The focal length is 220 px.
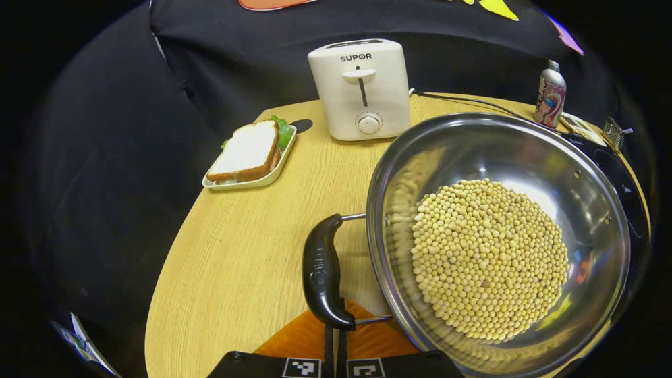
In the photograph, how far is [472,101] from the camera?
1.157 feet

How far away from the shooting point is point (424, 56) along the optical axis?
407 mm

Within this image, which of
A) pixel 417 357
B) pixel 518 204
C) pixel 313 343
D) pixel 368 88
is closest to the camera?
pixel 417 357

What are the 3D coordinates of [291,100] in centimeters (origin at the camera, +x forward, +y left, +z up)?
(53.0, 12.0, 27.1)

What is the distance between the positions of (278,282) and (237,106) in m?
0.563

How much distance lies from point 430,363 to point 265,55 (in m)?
0.633

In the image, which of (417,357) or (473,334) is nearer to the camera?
(417,357)

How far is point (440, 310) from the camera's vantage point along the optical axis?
0.390 feet

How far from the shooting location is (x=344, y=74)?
8.32 inches

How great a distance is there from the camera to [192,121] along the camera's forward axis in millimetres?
483

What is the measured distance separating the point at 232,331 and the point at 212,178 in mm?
227

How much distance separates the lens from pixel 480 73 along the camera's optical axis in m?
0.397

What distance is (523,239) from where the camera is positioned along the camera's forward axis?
0.443 feet

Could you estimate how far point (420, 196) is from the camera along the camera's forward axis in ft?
0.621

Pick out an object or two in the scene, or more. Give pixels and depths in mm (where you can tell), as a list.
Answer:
- sandwich (249, 152): 282 mm
- can (551, 94)
- steel pot (498, 248): 139 mm
- toaster (363, 90): 228 mm
- wooden table (229, 268): 194 mm

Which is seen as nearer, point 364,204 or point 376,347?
point 376,347

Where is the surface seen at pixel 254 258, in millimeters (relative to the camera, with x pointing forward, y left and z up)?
(198, 84, -78)

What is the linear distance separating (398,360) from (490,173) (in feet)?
0.717
